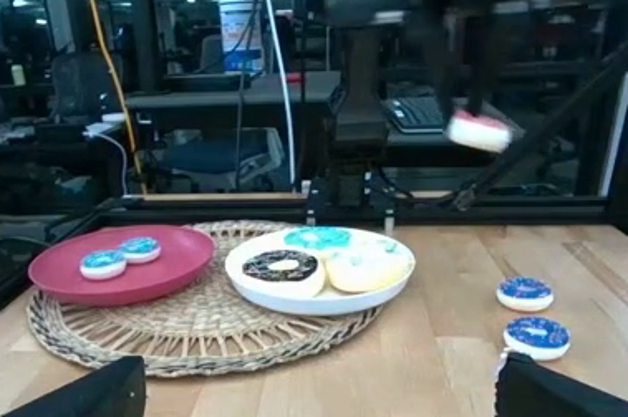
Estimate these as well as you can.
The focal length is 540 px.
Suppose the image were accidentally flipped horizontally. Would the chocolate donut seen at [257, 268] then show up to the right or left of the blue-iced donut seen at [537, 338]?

right

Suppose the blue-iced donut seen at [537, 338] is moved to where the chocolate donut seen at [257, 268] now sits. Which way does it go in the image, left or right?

left

